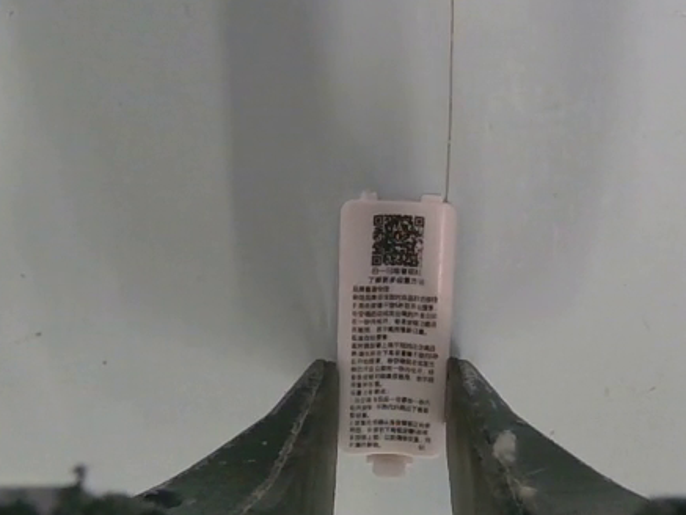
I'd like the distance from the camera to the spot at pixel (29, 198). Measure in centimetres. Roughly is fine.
Around 14 centimetres.

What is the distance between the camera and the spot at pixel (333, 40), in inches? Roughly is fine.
Around 5 inches.

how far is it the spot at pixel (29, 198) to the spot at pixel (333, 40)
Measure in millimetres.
Around 70 millimetres.

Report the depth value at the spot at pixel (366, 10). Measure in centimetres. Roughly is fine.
Around 13 centimetres.

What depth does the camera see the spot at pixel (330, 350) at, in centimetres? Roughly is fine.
Around 15 centimetres.

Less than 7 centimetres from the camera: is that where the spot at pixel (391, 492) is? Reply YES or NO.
NO.

